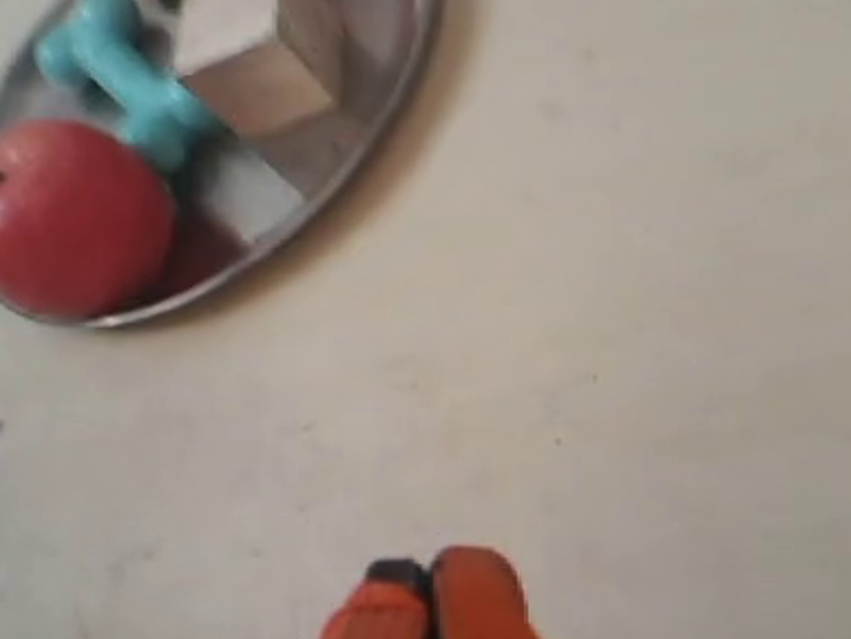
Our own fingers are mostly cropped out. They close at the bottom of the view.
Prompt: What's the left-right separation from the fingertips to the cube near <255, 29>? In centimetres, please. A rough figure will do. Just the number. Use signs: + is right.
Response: -7

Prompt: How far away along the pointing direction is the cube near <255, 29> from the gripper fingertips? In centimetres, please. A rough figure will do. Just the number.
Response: 35

